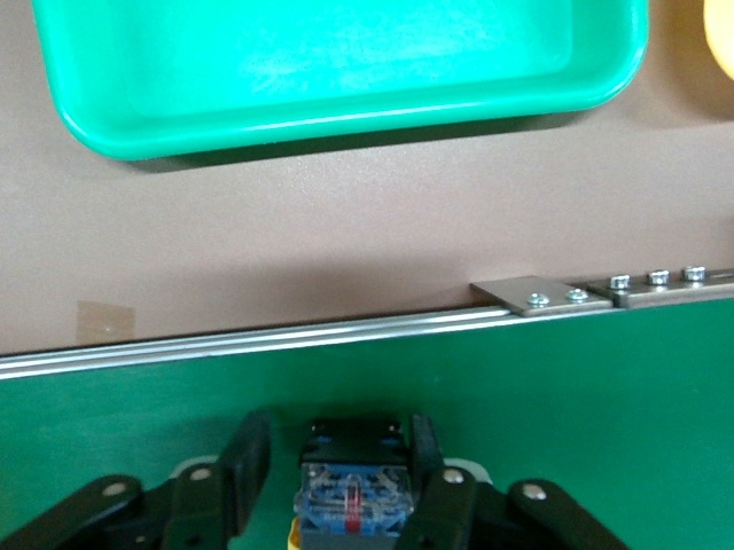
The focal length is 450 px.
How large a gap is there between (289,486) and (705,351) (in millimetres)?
161

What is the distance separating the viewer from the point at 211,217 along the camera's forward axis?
218mm

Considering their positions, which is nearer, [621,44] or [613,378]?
[613,378]

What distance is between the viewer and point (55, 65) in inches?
7.17

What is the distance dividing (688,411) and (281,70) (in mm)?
223

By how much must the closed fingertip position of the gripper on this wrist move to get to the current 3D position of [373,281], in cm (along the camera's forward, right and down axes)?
(6.0, 1.2, -5.8)

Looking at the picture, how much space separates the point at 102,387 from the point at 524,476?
0.519 ft

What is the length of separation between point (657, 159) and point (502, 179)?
7.7cm

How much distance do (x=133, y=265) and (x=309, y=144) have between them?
10.6cm

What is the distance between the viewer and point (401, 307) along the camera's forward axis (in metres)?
0.226

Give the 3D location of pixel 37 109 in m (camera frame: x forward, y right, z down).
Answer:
(0.210, -0.159, -0.080)

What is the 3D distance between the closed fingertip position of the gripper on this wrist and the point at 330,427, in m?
0.011

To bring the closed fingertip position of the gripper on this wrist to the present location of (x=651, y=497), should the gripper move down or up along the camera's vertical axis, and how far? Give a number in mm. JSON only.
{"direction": "down", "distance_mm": 25}

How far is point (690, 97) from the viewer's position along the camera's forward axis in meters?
0.212

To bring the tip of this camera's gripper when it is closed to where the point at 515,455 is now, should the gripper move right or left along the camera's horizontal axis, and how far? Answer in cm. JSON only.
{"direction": "right", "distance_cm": 6.5}

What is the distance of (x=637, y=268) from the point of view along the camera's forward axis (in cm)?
22.5

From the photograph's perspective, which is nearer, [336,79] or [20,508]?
[20,508]

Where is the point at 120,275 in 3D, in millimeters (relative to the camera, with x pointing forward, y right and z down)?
(222, -125, -1)

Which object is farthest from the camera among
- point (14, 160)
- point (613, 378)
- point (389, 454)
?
point (14, 160)

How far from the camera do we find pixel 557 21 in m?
0.205

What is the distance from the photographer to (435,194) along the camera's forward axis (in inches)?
8.59

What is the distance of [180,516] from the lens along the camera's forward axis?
94mm

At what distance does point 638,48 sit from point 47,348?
1.023 feet

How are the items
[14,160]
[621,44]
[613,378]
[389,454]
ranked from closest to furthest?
[389,454] → [613,378] → [621,44] → [14,160]

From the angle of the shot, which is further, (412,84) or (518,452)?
(412,84)

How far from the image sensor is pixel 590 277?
0.225 metres

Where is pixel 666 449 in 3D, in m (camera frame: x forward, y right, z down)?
(0.167, 0.112, 0.066)
